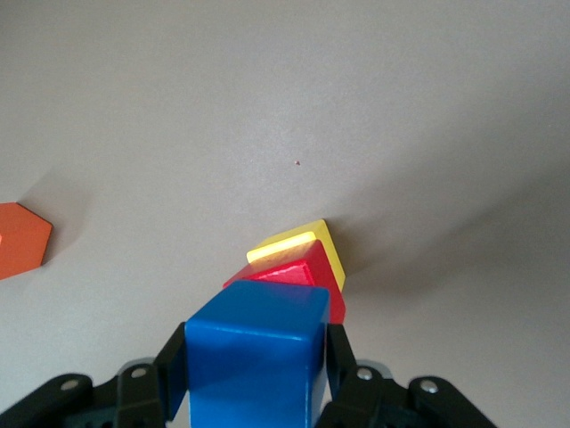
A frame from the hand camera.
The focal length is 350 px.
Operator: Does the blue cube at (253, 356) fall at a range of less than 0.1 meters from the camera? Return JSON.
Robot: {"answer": false}
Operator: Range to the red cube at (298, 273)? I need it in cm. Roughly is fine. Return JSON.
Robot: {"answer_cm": 17}
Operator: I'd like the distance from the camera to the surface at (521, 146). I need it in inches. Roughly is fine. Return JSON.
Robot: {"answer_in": 9}
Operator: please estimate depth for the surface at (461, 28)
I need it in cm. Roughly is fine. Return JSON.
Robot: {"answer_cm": 22}
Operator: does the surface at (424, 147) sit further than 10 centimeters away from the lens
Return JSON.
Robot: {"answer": true}
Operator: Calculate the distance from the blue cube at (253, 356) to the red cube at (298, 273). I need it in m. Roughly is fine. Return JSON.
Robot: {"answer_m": 0.06}
